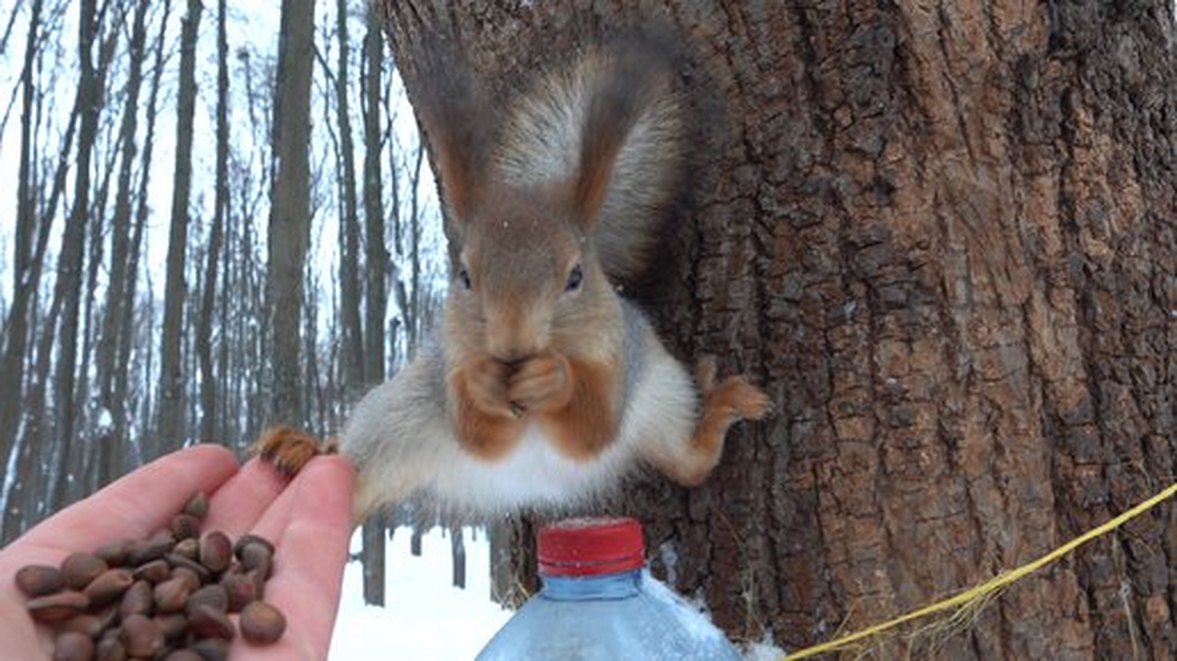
What's the length of the vector from the red bottle cap near x=589, y=548 to the spot at x=1002, y=3? Reply in plain English.

About 230 mm apart.

How far is the red bottle cap near x=589, y=548 from where the picture was taken? Reply in plain English.

Roughly 502 mm.

I want to know how far the spot at x=667, y=254 is from the spot at x=1016, y=541. Reply in plain English.

Around 160 mm.

The spot at x=667, y=254 — depth? Reply in plain English.

Somewhere near 607 mm.

What distance is the spot at x=1016, y=541 from the camera at? Reply in plain English.

That's 539 mm.

Give me the depth of the spot at x=838, y=133. Reply in plain English.

The spot at x=838, y=133 sits about 560 mm away.

Find the depth of the spot at x=1002, y=3. Reply in plain English.

Depth: 559 mm.

